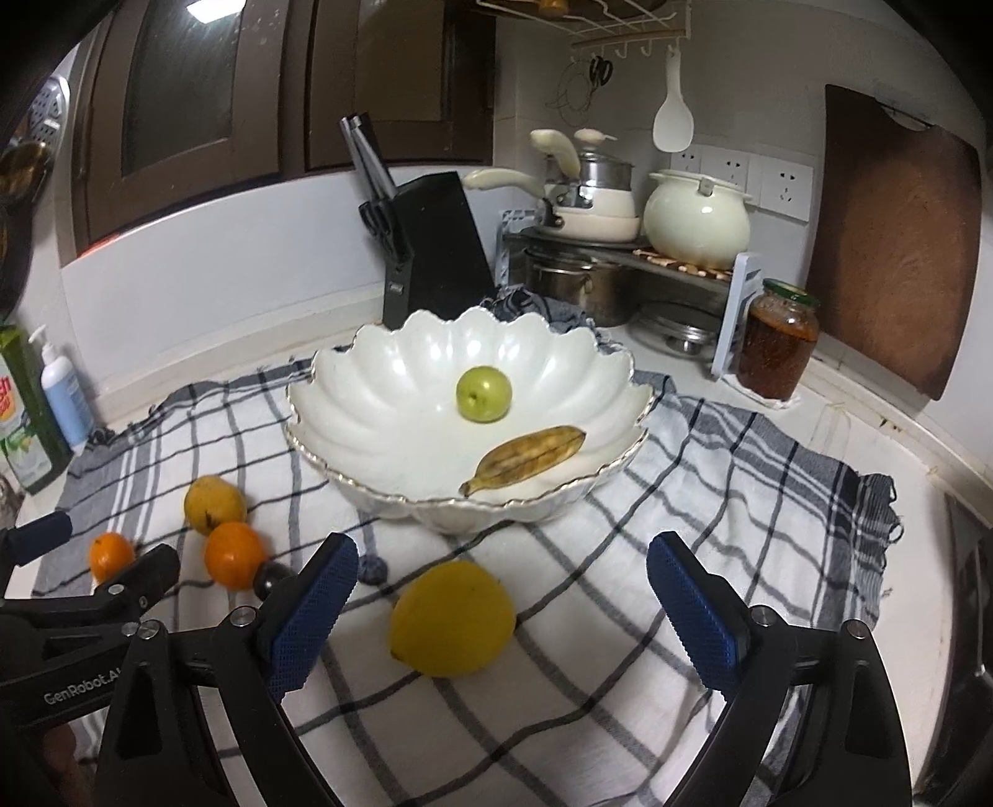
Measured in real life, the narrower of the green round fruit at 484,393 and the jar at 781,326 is the green round fruit.
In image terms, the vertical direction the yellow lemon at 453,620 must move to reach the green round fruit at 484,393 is up.
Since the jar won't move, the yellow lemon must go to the right in the image to meet it.
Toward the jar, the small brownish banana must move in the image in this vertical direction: up.
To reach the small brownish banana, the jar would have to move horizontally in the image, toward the left.
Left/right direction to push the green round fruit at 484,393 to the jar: right.
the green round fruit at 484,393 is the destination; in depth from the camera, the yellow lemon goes farther
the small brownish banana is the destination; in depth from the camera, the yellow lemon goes farther
